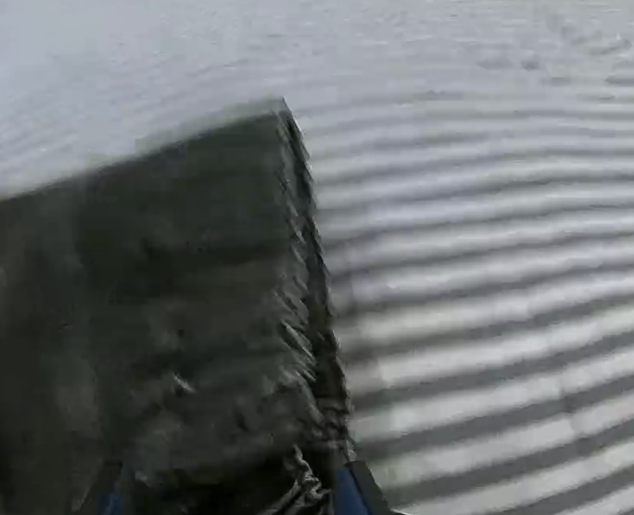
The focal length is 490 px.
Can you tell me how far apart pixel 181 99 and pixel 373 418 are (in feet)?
0.741

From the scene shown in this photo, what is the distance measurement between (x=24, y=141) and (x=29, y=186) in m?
0.059

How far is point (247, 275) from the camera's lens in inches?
6.31

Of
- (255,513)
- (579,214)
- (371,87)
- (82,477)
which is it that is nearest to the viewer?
(255,513)

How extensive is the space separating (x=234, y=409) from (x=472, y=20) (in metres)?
0.352

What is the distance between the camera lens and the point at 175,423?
0.129 meters

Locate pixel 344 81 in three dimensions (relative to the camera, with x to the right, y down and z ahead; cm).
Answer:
(2.0, -11.0, 28.9)

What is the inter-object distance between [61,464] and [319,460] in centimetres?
9.7

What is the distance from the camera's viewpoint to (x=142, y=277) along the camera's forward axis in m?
0.174

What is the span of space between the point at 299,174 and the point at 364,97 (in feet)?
0.362

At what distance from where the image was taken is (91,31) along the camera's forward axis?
389 mm

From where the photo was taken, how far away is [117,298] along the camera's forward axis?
0.172 meters

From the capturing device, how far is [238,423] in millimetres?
124

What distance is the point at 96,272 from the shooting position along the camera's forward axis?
0.183 m

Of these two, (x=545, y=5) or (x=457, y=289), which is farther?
(x=545, y=5)

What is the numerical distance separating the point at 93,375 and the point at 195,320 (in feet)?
0.151

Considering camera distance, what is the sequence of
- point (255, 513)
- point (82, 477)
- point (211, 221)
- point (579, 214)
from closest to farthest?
point (255, 513) → point (82, 477) → point (211, 221) → point (579, 214)

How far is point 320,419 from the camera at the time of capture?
0.128 metres

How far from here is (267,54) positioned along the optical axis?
315 mm

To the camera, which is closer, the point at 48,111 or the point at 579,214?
the point at 579,214

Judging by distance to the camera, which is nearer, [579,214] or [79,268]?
[79,268]

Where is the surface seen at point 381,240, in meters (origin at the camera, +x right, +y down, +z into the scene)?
(0.029, -0.008, 0.214)

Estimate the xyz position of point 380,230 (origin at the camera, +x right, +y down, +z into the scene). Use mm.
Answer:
(29, -12, 218)
